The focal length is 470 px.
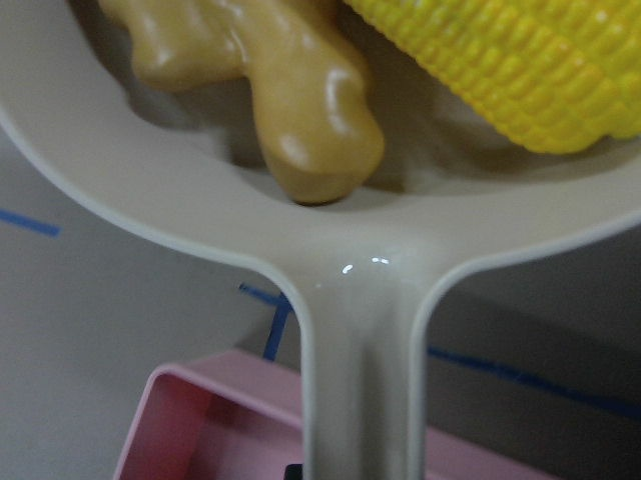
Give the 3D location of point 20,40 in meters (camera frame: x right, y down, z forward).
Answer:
(-0.089, -0.060, 0.137)

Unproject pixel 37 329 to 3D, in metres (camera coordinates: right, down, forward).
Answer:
(-0.258, 0.079, 0.423)

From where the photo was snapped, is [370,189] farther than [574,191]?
Yes

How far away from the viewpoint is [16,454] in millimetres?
432

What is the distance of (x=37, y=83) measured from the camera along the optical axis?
13.5 centimetres

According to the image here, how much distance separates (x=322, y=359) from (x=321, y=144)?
59mm

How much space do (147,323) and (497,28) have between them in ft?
1.195

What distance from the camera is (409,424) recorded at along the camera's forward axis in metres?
0.113

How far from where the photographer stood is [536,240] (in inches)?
4.05

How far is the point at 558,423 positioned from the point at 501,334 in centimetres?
7.0

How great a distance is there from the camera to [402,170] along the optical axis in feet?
0.531

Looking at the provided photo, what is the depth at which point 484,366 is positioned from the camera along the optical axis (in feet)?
1.079

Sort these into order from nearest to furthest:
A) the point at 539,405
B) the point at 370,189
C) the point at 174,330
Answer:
the point at 370,189
the point at 539,405
the point at 174,330

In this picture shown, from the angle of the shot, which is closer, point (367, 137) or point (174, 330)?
point (367, 137)

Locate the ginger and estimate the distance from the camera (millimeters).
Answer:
(281, 89), 132 millimeters

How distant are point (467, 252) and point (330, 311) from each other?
36mm

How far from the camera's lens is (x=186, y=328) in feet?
1.268

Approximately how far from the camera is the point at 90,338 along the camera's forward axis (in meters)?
0.411
